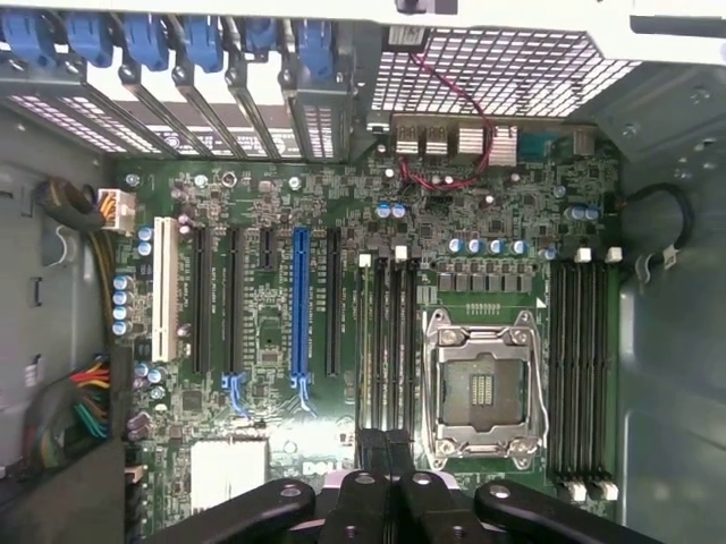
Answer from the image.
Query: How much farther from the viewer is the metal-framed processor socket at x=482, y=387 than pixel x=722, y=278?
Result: roughly 6.8 cm
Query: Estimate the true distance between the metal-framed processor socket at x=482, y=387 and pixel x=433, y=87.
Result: roughly 18.1 cm
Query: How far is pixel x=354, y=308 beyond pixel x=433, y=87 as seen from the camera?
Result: roughly 6.6 cm
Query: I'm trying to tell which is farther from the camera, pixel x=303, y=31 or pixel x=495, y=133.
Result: pixel x=495, y=133
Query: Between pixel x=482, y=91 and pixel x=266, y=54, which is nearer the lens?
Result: pixel x=266, y=54
